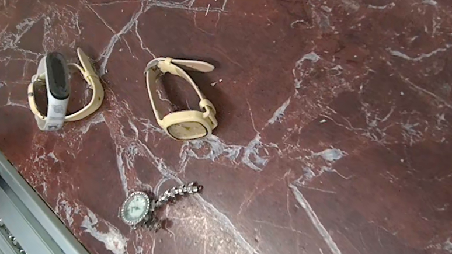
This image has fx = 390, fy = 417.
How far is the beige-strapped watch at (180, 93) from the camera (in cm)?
30.8
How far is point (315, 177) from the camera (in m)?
0.259
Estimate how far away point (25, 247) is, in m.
0.374
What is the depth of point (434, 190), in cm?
22.5
